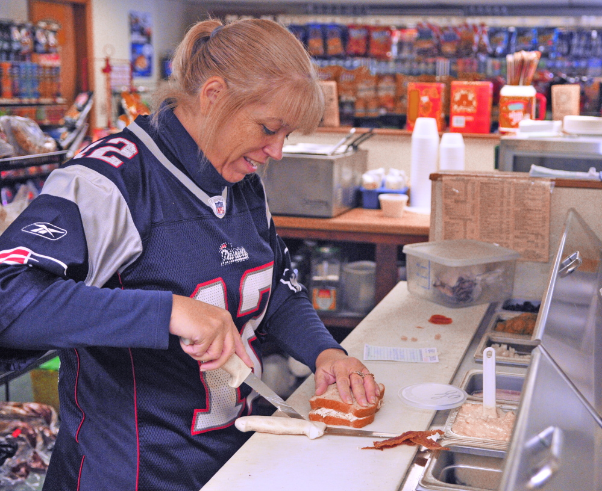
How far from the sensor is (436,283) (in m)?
2.42

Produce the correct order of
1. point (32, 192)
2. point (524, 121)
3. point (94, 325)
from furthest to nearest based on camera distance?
point (32, 192) > point (524, 121) > point (94, 325)

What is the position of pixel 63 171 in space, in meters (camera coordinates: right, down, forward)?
(-0.46, -0.14, 1.30)

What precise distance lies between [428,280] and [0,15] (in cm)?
571

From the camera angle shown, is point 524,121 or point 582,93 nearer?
point 524,121

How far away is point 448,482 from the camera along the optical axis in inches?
54.8

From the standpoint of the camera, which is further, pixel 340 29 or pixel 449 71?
pixel 340 29

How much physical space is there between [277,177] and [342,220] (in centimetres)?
40

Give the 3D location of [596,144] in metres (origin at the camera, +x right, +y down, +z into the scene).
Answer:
(1.18, -0.40, 2.69)

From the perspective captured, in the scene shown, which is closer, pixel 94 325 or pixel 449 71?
pixel 94 325

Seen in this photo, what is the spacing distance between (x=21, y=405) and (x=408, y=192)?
2.32 meters

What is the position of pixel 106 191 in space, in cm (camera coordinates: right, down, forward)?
(-38, -11, 131)

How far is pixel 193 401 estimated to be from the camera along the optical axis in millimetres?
1494

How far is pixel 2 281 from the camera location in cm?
116

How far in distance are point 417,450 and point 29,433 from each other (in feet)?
5.33

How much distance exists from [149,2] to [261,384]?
28.2ft

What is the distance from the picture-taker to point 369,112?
5219 mm

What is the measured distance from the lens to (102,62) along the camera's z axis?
25.6ft

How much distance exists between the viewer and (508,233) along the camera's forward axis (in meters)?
2.47

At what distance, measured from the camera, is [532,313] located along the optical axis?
229 centimetres

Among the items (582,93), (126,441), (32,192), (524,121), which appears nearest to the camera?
(126,441)

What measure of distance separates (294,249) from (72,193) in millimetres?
2551

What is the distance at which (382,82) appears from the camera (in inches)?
209
